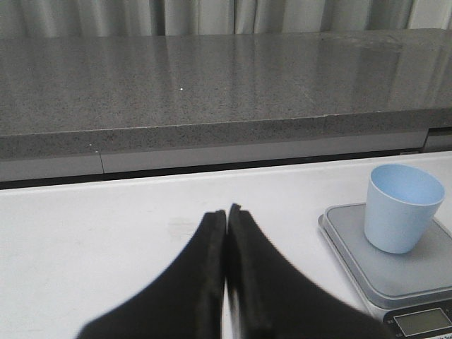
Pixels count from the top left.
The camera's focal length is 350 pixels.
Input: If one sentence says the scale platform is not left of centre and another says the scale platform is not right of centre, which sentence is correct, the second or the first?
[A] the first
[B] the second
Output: [A] the first
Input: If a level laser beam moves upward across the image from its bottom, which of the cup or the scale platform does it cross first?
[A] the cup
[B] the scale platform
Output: [B] the scale platform
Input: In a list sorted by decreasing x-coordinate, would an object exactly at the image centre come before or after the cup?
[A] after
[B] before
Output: [A] after
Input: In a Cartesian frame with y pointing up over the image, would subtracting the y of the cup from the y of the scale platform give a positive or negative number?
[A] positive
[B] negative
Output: [B] negative
